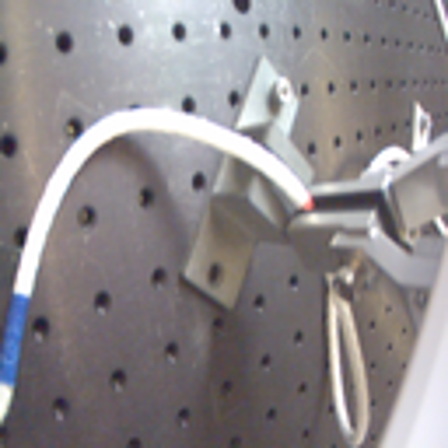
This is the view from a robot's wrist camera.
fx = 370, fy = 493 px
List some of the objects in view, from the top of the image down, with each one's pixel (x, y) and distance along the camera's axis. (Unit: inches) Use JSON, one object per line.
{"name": "gray metal bracket", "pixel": [243, 211], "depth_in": 5.8}
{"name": "gray metal bracket", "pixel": [320, 239], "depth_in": 4.8}

